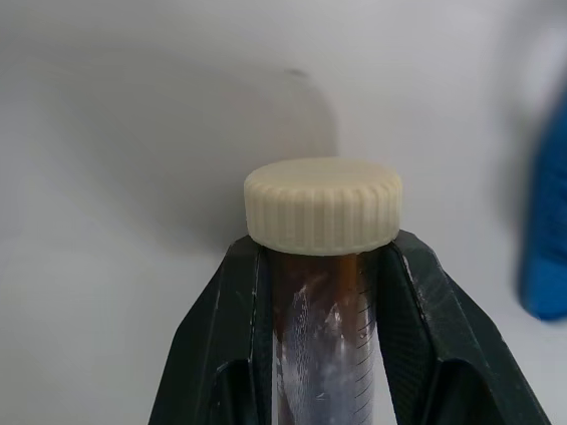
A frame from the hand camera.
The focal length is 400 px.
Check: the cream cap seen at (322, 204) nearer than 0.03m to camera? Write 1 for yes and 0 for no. 0
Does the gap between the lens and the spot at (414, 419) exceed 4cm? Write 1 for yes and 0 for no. 1
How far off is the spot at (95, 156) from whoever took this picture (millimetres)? 88mm
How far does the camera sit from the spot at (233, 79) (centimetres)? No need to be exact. 9cm
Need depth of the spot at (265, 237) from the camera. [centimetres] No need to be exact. 8cm
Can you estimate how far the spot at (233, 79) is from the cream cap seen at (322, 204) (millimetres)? 38mm
